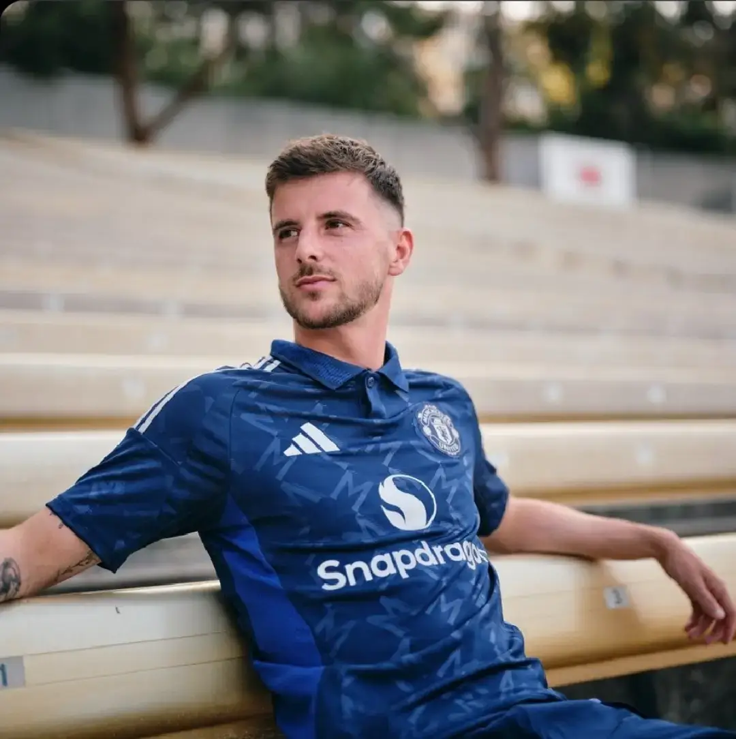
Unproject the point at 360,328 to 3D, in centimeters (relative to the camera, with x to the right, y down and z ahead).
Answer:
(-1, -5, 112)

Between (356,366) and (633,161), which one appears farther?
(633,161)

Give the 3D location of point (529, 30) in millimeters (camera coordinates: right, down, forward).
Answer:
(1859, -3895, 10695)

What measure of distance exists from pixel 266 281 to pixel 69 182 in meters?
1.69

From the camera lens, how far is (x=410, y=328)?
3.15 meters

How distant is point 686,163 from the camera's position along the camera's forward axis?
1464 cm

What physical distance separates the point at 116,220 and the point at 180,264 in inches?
30.0

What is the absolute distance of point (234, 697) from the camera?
1065 mm

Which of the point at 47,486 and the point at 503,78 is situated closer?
the point at 47,486

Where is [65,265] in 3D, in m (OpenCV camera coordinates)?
(-1.03, -0.35, 3.17)

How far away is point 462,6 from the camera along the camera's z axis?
10.9 metres

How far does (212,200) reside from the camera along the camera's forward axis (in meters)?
5.24

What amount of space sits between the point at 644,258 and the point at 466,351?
290 centimetres

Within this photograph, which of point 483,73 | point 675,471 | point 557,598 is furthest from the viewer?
point 483,73

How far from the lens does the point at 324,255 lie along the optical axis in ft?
3.53

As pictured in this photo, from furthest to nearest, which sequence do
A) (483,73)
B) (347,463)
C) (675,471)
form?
(483,73) > (675,471) > (347,463)

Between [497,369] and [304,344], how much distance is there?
150 cm

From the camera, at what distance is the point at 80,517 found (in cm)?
90

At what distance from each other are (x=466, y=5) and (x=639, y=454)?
974 cm

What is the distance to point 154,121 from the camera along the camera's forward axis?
9836 millimetres

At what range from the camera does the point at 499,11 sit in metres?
10.2

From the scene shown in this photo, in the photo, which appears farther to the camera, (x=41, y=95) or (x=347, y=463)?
(x=41, y=95)

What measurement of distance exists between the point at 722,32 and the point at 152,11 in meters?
6.92
